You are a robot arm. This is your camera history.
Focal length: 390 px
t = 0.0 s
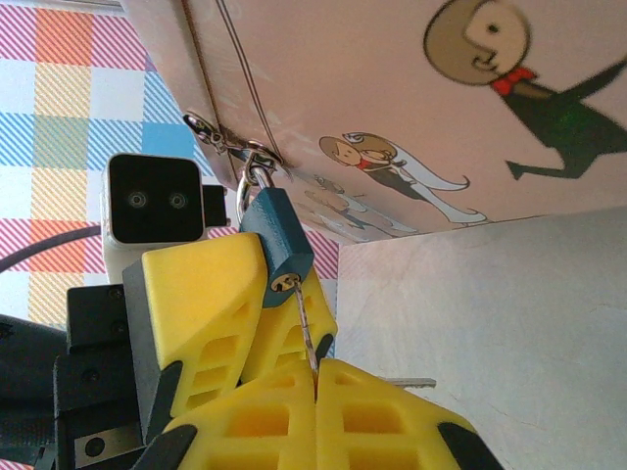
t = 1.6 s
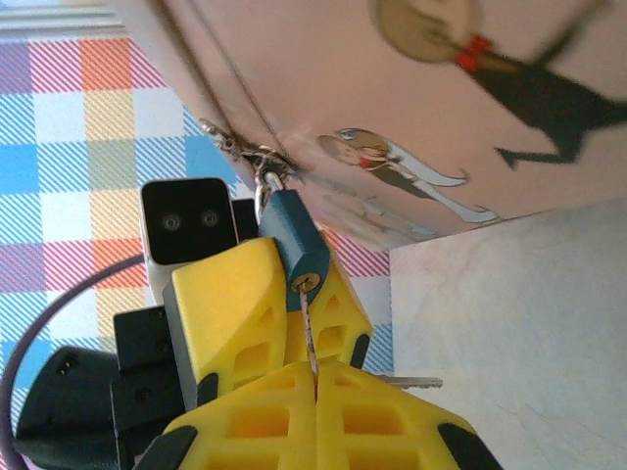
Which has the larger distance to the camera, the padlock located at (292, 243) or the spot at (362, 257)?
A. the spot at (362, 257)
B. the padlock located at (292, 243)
A
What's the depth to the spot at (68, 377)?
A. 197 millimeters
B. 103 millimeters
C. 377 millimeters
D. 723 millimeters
A
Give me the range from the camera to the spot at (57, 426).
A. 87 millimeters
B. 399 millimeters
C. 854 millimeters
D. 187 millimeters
D
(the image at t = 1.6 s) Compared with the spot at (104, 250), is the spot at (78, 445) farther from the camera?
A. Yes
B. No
B
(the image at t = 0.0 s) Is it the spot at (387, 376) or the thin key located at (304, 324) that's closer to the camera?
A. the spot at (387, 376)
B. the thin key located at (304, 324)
B
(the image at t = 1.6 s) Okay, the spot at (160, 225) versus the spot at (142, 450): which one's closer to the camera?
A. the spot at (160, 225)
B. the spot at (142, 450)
B
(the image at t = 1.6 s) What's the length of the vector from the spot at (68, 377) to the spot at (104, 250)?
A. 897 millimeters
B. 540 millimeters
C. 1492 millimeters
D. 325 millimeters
B
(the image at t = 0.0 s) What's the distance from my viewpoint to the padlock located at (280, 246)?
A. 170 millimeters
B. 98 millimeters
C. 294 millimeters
B
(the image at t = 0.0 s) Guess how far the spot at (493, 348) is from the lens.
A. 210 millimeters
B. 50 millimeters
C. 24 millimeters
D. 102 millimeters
A
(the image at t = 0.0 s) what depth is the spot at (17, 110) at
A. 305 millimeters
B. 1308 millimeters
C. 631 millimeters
C
